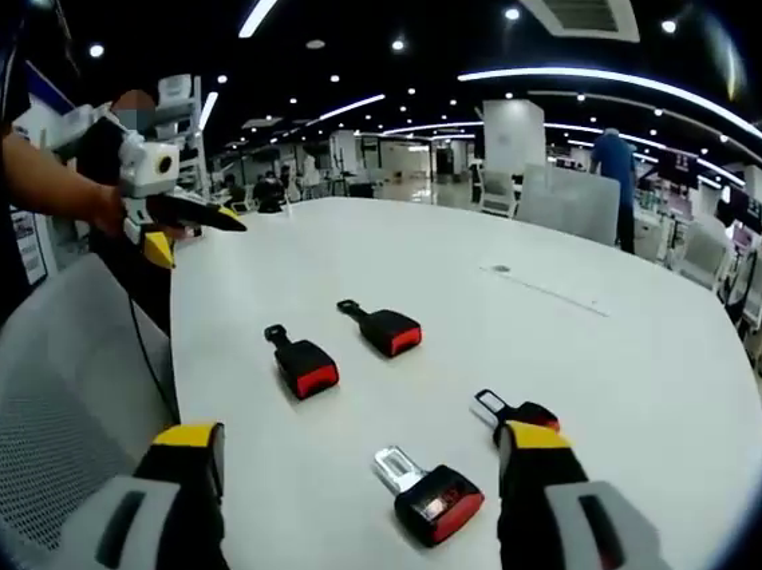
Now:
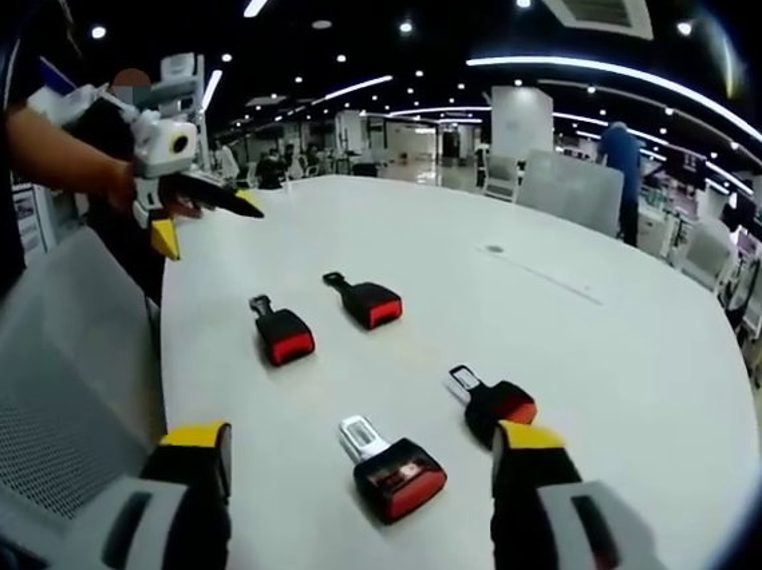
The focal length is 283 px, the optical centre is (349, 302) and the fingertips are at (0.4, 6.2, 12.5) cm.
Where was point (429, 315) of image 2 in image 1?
[446, 339]
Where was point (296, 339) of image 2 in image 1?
[320, 371]
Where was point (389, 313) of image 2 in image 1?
[409, 341]
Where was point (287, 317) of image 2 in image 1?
[308, 349]
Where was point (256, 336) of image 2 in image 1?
[277, 368]
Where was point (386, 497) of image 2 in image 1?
[430, 523]
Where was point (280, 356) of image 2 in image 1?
[304, 389]
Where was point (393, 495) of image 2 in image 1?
[436, 521]
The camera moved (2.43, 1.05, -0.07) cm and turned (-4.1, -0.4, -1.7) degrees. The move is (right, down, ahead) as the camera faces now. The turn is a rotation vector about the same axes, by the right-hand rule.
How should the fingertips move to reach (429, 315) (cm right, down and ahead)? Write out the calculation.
Same point in image 1: (446, 339)
Lens distortion: too large to triangulate
Estimated depth ≈ 34.4 cm
Right of the camera ≈ 9.9 cm
Down from the camera ≈ 1.6 cm
Offset = (right, down, depth) - fingertips = (9.9, 1.6, 34.4) - (0.4, 6.2, 12.5) = (9.5, -4.6, 21.9) cm
Between the fingers? no
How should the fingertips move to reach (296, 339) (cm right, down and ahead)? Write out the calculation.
Same point in image 1: (320, 371)
Lens distortion: small
With the camera's turn undone = (320, 371) rotated by (4.1, 0.4, 1.7) degrees = (321, 349)
Shift in x = 321 - 296 = 25 px
Pixels from centre = 321 - 349 = -28 px
Depth = (focal length × move right - pixels from centre × move ahead) / shift = (283 × 2.43 - (-28) × (-0.07)) / 25 = (687.69 - 1.96) / 25 = 685.73 / 25 = 27.4 cm
Right of the camera = (x - centre x) × depth / focal length = (296 - 349) × 27.4 / 283 = -5.1 cm
Down from the camera = (y - centre y) × depth / focal length = (339 - 302) × 27.4 / 283 = 3.6 cm
Offset = (right, down, depth) - fingertips = (-5.1, 3.6, 27.4) - (0.4, 6.2, 12.5) = (-5.5, -2.6, 14.9) cm
Between the fingers? no
